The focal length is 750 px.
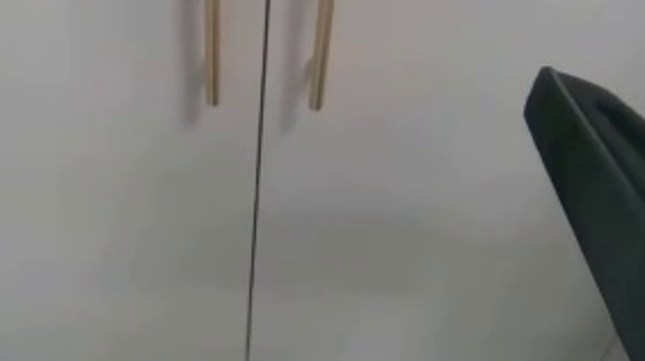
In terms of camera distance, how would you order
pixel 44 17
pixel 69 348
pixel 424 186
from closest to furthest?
1. pixel 44 17
2. pixel 424 186
3. pixel 69 348

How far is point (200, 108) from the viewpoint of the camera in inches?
20.03

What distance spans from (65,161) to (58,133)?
0.027 meters

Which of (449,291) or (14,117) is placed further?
(449,291)

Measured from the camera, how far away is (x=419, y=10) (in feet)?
1.525

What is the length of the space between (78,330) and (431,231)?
337mm

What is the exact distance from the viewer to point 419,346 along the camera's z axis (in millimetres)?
745

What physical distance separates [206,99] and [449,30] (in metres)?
0.160

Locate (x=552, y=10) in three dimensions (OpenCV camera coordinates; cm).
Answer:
(13.6, -10.4, 47.4)

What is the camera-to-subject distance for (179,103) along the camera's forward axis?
504 mm

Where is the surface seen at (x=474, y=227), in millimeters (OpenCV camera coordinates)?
(117, 35, 621)

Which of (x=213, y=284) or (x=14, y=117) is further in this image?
(x=213, y=284)

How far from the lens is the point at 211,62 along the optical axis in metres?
0.471

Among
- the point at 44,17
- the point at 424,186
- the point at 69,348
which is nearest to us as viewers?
the point at 44,17

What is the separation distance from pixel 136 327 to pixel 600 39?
458 millimetres

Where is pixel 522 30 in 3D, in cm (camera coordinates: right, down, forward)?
(12.1, -9.4, 48.2)

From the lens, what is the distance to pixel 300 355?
0.743 metres

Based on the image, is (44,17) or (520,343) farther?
(520,343)

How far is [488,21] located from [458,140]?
10.1cm

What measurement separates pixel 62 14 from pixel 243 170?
0.178m

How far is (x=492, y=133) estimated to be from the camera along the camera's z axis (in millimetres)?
546

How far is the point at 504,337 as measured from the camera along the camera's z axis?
73.9 cm

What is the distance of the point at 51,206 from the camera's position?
0.570m
